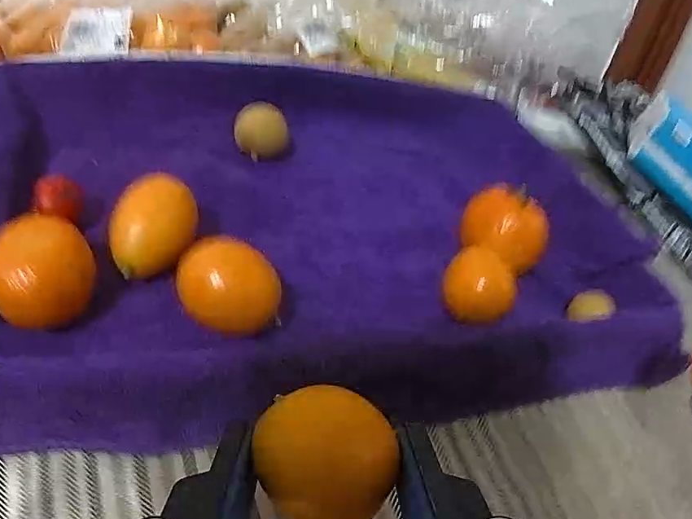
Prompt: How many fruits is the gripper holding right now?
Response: Just one

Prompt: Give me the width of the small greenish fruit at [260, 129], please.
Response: 2.8 cm

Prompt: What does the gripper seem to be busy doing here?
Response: Picking up or placing fruit

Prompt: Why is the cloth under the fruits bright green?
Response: The cloth isn't green; it's purple.

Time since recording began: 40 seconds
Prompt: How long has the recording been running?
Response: 40 seconds

